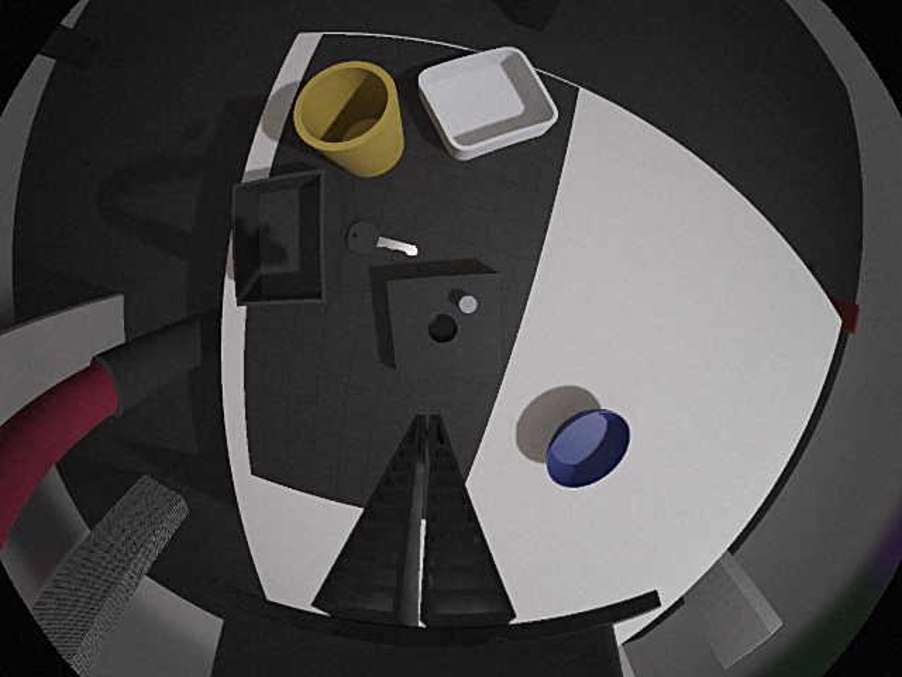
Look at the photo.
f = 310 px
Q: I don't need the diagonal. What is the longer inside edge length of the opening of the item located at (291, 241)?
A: 8.7 cm
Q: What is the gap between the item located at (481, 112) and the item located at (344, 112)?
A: 2.5 cm
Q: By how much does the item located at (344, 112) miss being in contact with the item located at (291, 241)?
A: 0.7 cm
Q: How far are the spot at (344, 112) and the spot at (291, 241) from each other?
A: 11.1 cm
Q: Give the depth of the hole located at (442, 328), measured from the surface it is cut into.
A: 1.8 cm
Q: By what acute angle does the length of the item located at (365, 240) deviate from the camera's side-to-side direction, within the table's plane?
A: 18°
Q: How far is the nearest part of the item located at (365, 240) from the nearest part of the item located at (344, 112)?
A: 3.6 cm
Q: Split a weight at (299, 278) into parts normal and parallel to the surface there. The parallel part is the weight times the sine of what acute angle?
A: 0°
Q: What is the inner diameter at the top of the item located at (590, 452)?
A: 8.9 cm
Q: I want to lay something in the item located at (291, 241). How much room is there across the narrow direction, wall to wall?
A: 7.1 cm
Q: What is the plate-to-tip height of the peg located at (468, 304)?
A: 0.9 cm
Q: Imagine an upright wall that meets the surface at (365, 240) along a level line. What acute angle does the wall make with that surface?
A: 90°
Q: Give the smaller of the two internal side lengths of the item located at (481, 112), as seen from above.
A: 7.2 cm
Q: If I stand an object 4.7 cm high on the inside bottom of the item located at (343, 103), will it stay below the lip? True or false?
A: True
